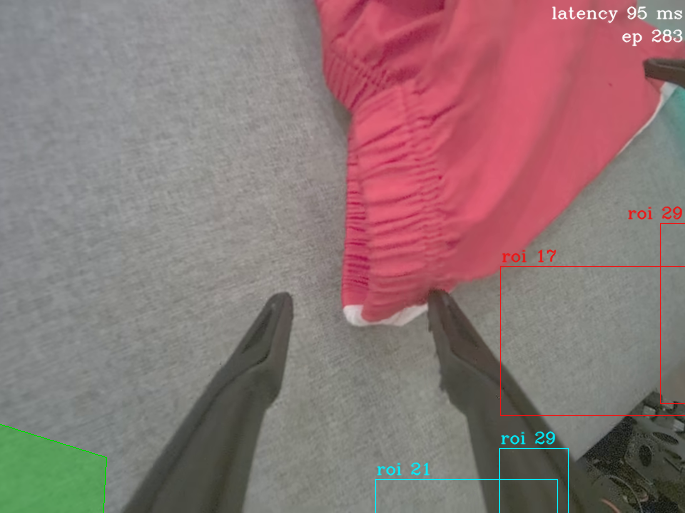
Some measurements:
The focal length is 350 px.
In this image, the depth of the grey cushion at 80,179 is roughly 4.4 inches.
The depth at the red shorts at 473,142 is 4.2 inches.
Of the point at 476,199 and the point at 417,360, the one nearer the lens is the point at 476,199.
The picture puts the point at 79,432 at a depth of 3.9 inches.
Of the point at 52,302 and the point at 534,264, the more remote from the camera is the point at 534,264.
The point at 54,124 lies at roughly 4.5 inches from the camera.
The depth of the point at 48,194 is 4.3 inches.
